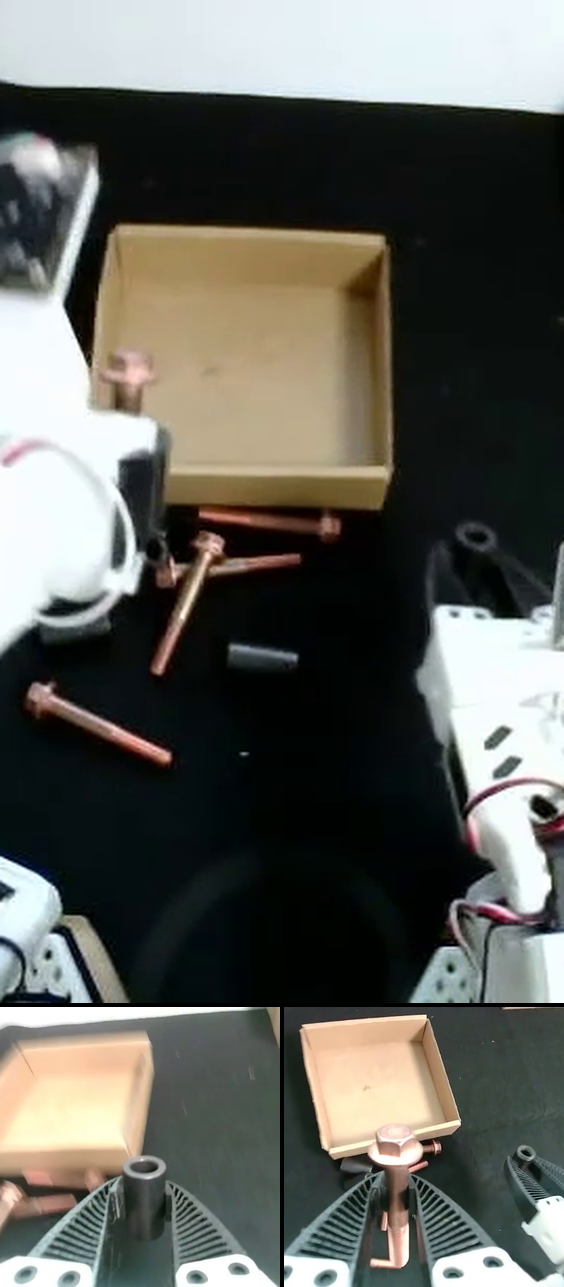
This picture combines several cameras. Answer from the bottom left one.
What depth would a depth sensor at the camera report for the surface at (182,1195), in centimeters?
Answer: 12.0 cm
From this vantage point, how far off is the surface at (150,1024), in centimeters?
Answer: 36.1 cm
Of the surface at (58,1032) and the surface at (256,1172), which one is farther from the camera?
Answer: The surface at (58,1032)
Calculate the distance from the surface at (256,1172) to the surface at (178,1072). Use centimeters.
Answer: 14.4 cm
how far away is the surface at (178,1072) from the camera in this shot
Use centimeters.
Answer: 29.3 cm
